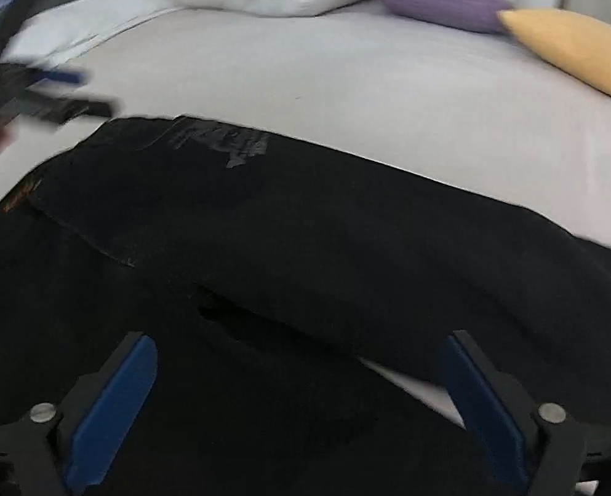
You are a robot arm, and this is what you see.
Along the viewing direction, how far away is the surface at (60, 214)? No need to be exact. Spell it out. Answer: thirty-one centimetres
Along the viewing direction, how far away is the surface at (62, 239)? No need to be exact. Spell it out. Answer: twenty-nine centimetres
Work out which of the surface at (28, 332) and the surface at (173, 436) is closer to the camera. Answer: the surface at (173, 436)
i need the depth for the surface at (289, 332)
No need to be exact. Spell it out. Answer: twenty-three centimetres
How far is the surface at (6, 286) from where the picture was taken? No need to be exact. Spell it out. Answer: twenty-six centimetres
Please report the distance between the lens and the surface at (207, 286). No need to be exact. Spell it out. Answer: twenty-five centimetres
